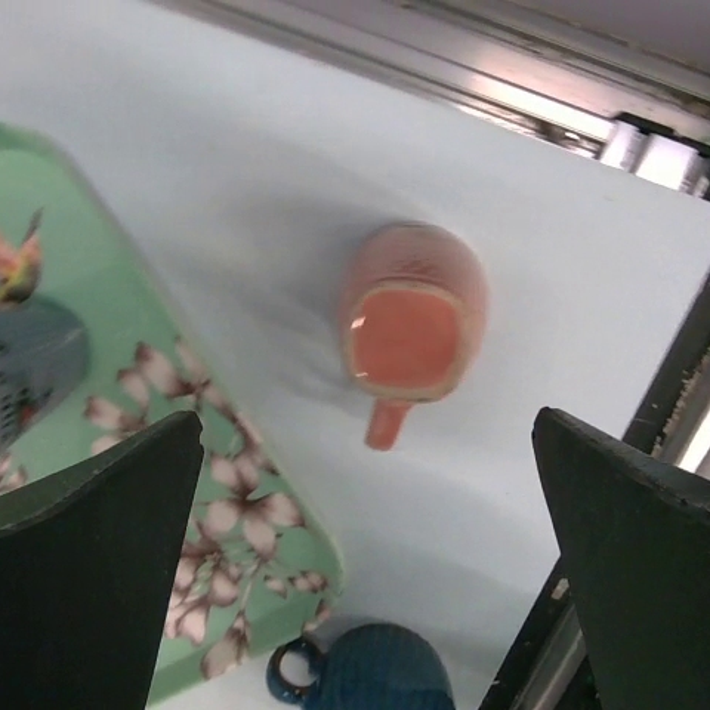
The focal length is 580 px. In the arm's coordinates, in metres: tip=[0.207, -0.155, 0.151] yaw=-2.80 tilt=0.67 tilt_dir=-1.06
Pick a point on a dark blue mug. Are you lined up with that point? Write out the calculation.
Dark blue mug: pixel (379, 666)
Spot straight below the gripper: (386, 375)
Error right in the picture ≈ -0.011 m
Error up in the picture ≈ -0.175 m
Picture right, in the arm's axes = (cos(yaw), sin(yaw)) = (cos(-2.80), sin(-2.80)) = (-0.942, -0.335)
Picture up, in the arm's axes = (-sin(yaw), cos(yaw)) = (0.335, -0.942)
Move = error right × picture right + error up × picture up = -0.011 × (-0.942, -0.335) + (-0.175) × (0.335, -0.942) = (-0.048, 0.169) m
Goal = tip + move = (0.207, -0.155) + (-0.048, 0.169) = (0.159, 0.014) m
Length of the move = √((-0.048)² + 0.169²) = 0.176 m
Lined up (within 0.02 m)? 0.176 ≥ 0.02, so no
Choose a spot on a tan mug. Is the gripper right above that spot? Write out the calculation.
Tan mug: pixel (414, 303)
Spot straight below the gripper: (386, 375)
Error right in the picture ≈ 0.009 m
Error up in the picture ≈ 0.025 m
Picture right, in the arm's axes = (cos(yaw), sin(yaw)) = (cos(-2.80), sin(-2.80)) = (-0.942, -0.335)
Picture up, in the arm's axes = (-sin(yaw), cos(yaw)) = (0.335, -0.942)
Move = error right × picture right + error up × picture up = 0.009 × (-0.942, -0.335) + 0.025 × (0.335, -0.942) = (0.000, -0.027) m
Goal = tip + move = (0.207, -0.155) + (0.000, -0.027) = (0.207, -0.182) m
Length of the move = √(0.000² + (-0.027)²) = 0.027 m
Lined up (within 0.02 m)? 0.027 ≥ 0.02, so no
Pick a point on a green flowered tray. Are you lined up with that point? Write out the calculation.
Green flowered tray: pixel (261, 568)
Spot straight below the gripper: (386, 375)
Error right in the picture ≈ -0.082 m
Error up in the picture ≈ -0.138 m
Picture right, in the arm's axes = (cos(yaw), sin(yaw)) = (cos(-2.80), sin(-2.80)) = (-0.942, -0.335)
Picture up, in the arm's axes = (-sin(yaw), cos(yaw)) = (0.335, -0.942)
Move = error right × picture right + error up × picture up = -0.082 × (-0.942, -0.335) + (-0.138) × (0.335, -0.942) = (0.031, 0.157) m
Goal = tip + move = (0.207, -0.155) + (0.031, 0.157) = (0.238, 0.002) m
Length of the move = √(0.031² + 0.157²) = 0.160 m
Lined up (within 0.02 m)? 0.160 ≥ 0.02, so no
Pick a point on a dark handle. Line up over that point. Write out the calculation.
Dark handle: pixel (272, 672)
Spot straight below the gripper: (386, 375)
Error right in the picture ≈ -0.068 m
Error up in the picture ≈ -0.182 m
Picture right, in the arm's axes = (cos(yaw), sin(yaw)) = (cos(-2.80), sin(-2.80)) = (-0.942, -0.335)
Picture up, in the arm's axes = (-sin(yaw), cos(yaw)) = (0.335, -0.942)
Move = error right × picture right + error up × picture up = -0.068 × (-0.942, -0.335) + (-0.182) × (0.335, -0.942) = (0.003, 0.194) m
Goal = tip + move = (0.207, -0.155) + (0.003, 0.194) = (0.210, 0.039) m
Length of the move = √(0.003² + 0.194²) = 0.194 m
Already lined up (within 0.02 m)? 0.194 ≥ 0.02, so no
